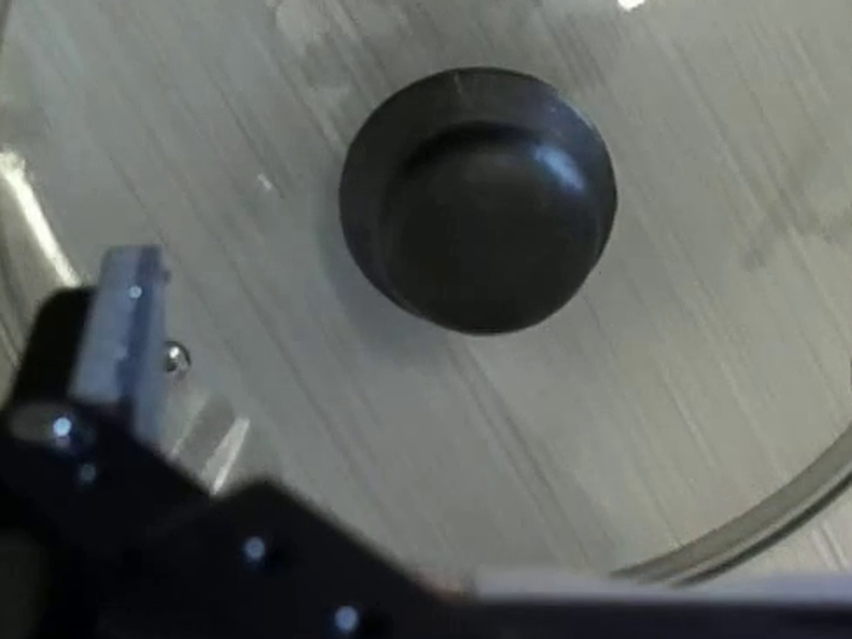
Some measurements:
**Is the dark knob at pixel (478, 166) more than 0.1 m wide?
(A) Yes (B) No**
B

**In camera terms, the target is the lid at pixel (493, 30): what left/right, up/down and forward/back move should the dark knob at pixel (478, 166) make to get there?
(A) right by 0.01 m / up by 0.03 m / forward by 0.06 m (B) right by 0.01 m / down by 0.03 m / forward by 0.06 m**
A

